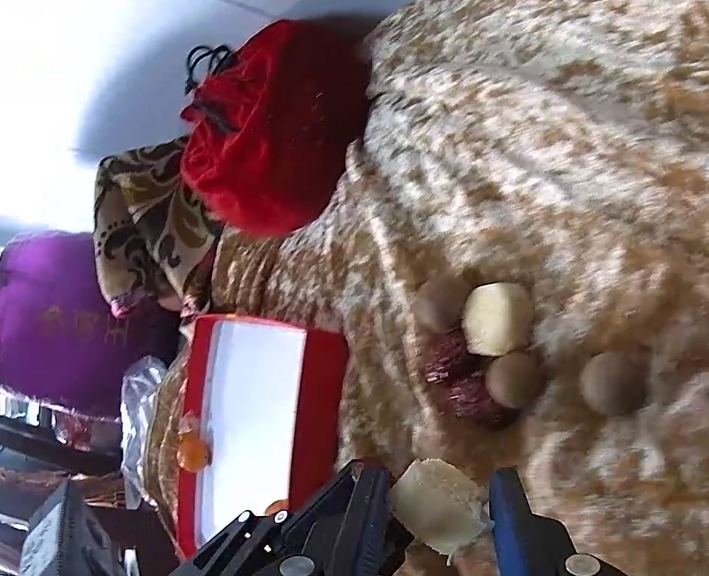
The pale yellow fruit chunk located at (438, 504) vs the purple bag located at (61, 321): is the first one farther from the camera? Reply YES or NO. -> NO
The orange fruit located at (194, 451) and pixel (138, 429): which is further from the camera? -> pixel (138, 429)
How long would a straight line from pixel (279, 273) to the pale yellow fruit chunk located at (438, 504) be? Measure in m. -> 0.287
